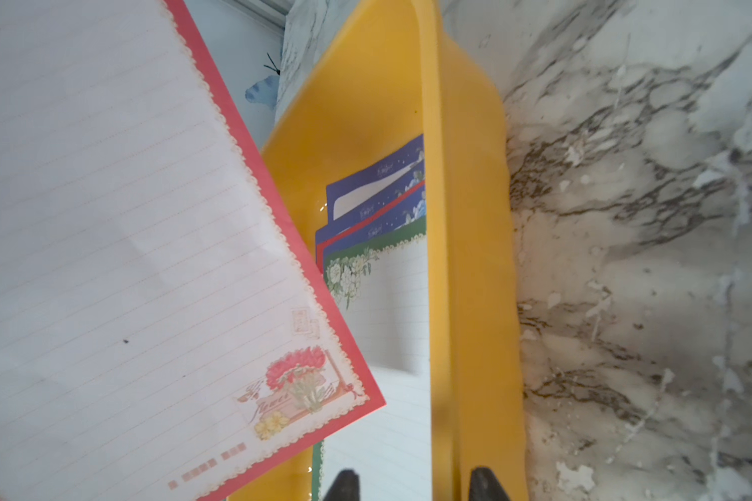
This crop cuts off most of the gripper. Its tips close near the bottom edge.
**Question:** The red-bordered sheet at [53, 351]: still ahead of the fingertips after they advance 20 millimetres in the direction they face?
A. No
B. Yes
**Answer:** B.

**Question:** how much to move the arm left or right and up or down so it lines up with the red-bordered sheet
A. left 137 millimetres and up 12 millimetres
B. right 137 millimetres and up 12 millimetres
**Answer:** A.

